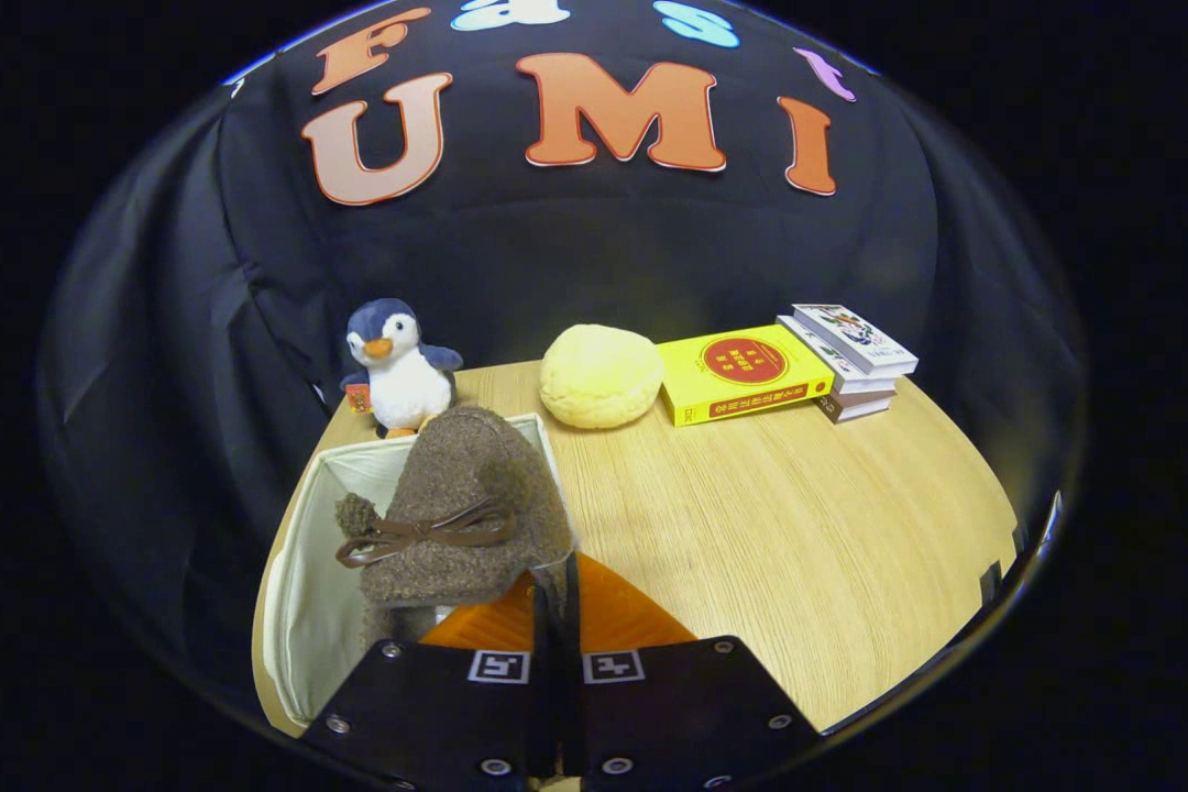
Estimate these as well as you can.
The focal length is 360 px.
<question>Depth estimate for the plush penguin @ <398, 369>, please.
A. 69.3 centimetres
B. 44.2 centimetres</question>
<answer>B.</answer>
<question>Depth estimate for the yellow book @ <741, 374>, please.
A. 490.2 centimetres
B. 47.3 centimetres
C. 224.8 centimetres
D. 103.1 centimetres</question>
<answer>B.</answer>
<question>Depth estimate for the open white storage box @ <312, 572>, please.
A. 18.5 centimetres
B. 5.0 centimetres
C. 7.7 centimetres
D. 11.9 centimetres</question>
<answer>A.</answer>
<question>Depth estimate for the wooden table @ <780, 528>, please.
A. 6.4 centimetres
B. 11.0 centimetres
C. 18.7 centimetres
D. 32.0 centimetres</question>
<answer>D.</answer>
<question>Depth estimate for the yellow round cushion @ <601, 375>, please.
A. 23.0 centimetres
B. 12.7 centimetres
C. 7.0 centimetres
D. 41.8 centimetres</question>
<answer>D.</answer>
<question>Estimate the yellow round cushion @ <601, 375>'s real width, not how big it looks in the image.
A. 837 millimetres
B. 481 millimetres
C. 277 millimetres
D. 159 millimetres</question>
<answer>D.</answer>
